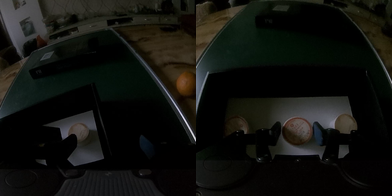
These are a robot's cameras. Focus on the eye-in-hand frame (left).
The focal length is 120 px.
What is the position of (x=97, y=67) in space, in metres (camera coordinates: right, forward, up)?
(-0.002, 0.405, 0.101)

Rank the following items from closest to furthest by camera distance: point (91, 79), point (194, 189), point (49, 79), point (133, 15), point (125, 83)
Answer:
1. point (194, 189)
2. point (125, 83)
3. point (91, 79)
4. point (49, 79)
5. point (133, 15)

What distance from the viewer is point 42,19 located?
5.431 feet

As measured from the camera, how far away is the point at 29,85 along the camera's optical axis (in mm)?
433

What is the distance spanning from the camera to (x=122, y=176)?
0.051 m

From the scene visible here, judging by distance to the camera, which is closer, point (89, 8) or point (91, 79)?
point (91, 79)

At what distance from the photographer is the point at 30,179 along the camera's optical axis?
45 millimetres

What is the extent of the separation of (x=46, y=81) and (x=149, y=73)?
33.8 cm

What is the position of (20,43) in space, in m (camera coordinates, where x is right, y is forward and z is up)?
(-1.438, 1.844, 1.019)

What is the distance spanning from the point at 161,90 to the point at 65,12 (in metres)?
2.090

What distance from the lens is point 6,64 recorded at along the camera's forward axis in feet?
3.743

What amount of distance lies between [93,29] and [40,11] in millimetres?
1014

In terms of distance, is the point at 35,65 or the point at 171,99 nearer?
the point at 171,99

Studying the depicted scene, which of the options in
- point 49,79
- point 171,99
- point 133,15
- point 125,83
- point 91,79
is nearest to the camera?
point 171,99

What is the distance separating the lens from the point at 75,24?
1713mm

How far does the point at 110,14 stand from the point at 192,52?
5.935ft

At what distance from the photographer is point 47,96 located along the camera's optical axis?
0.353 m

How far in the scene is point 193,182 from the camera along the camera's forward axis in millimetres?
34

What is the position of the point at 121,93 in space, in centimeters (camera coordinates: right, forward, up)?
(5.6, 30.0, 1.2)

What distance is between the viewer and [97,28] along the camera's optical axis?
1.736m

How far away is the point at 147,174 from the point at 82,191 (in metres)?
0.032

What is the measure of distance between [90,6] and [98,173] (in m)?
2.217

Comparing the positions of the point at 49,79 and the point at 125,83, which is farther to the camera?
the point at 49,79
